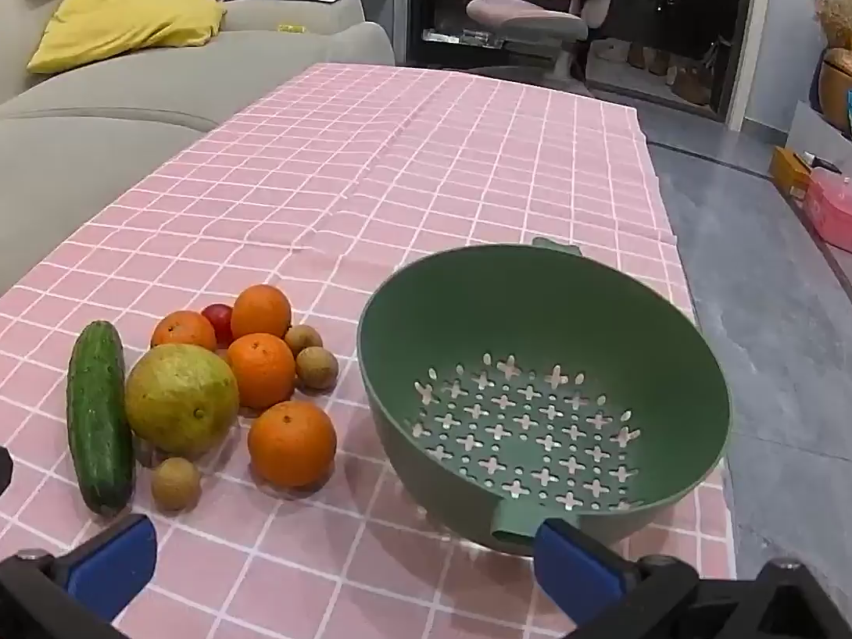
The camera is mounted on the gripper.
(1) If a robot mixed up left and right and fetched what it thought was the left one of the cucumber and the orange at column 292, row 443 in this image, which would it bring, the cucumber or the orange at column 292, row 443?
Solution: the orange
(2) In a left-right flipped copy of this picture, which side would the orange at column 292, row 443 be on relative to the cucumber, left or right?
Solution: left
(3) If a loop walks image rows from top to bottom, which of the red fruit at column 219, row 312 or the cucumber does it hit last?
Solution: the cucumber
